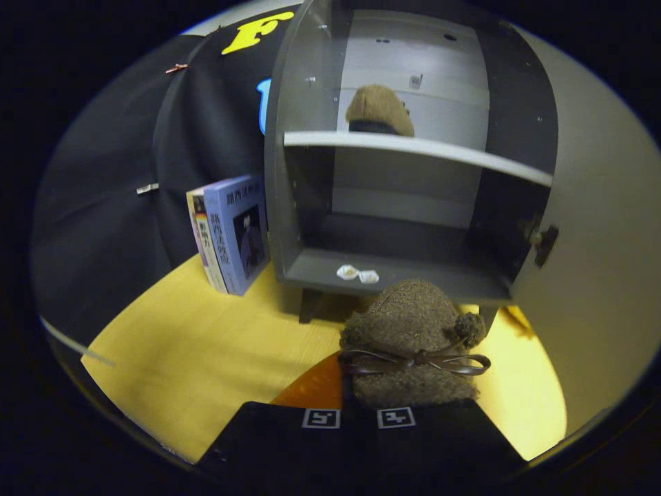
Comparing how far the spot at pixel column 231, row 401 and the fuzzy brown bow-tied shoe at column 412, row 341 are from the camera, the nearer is the fuzzy brown bow-tied shoe at column 412, row 341.
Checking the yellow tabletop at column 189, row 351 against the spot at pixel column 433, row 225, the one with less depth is the yellow tabletop at column 189, row 351.
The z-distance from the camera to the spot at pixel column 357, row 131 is two hundred forty-one millimetres.
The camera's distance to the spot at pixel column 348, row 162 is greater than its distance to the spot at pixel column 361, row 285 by two hundred three millimetres.
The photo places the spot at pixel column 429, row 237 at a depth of four hundred twenty-three millimetres.
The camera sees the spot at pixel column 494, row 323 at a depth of three hundred forty-eight millimetres.
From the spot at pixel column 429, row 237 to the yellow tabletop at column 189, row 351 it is five hundred fourteen millimetres.
